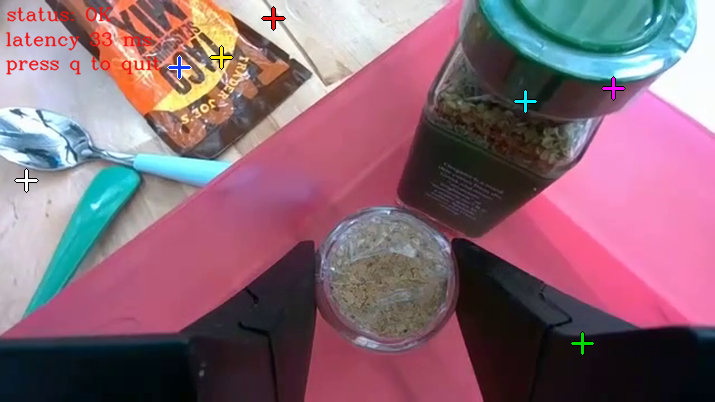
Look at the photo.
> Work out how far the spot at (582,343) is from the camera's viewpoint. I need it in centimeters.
5.5 centimetres
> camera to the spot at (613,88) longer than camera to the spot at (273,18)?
No
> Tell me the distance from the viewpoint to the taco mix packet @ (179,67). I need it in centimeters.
18.7 centimetres
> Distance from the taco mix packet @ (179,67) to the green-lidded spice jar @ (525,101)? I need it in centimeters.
17.4 centimetres
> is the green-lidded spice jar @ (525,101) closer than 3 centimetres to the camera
No
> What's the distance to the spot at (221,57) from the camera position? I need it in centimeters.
19.2 centimetres
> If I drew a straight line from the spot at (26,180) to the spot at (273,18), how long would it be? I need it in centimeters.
15.1 centimetres
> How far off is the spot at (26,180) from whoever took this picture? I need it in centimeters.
17.3 centimetres
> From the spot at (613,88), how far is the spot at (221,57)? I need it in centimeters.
18.0 centimetres
